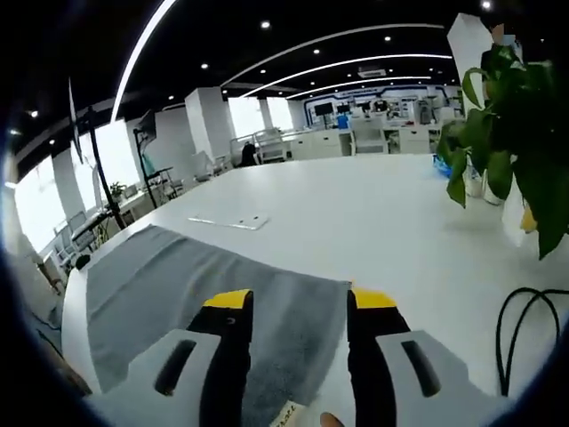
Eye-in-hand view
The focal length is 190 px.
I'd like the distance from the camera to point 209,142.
401.6 cm
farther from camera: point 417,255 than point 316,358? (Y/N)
Y
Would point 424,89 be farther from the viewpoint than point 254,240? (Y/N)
Y
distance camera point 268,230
34.9 cm
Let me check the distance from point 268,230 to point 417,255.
25.6 cm
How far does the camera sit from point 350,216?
33.1 cm
